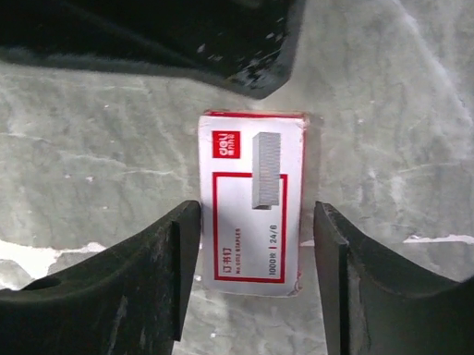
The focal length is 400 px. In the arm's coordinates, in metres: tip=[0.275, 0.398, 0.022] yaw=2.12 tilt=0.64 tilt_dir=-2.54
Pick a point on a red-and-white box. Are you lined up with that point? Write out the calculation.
Red-and-white box: pixel (251, 142)
Where the gripper would land if it went straight down: (256, 210)
Offset right in the picture: about -0.001 m
Offset up in the picture: about 0.027 m
Picture right, in the arm's axes = (cos(yaw), sin(yaw)) = (cos(2.12), sin(2.12)) = (-0.522, 0.853)
Picture up, in the arm's axes = (-sin(yaw), cos(yaw)) = (-0.853, -0.522)
Move = offset right * picture right + offset up * picture up = -0.001 * (-0.522, 0.853) + 0.027 * (-0.853, -0.522) = (-0.023, -0.015) m
Goal = tip + move = (0.275, 0.398) + (-0.023, -0.015) = (0.252, 0.383) m
Length of the move = sqrt((-0.023)^2 + (-0.015)^2) = 0.027 m
Lined up (within 0.02 m)? 0.027 >= 0.02, so no
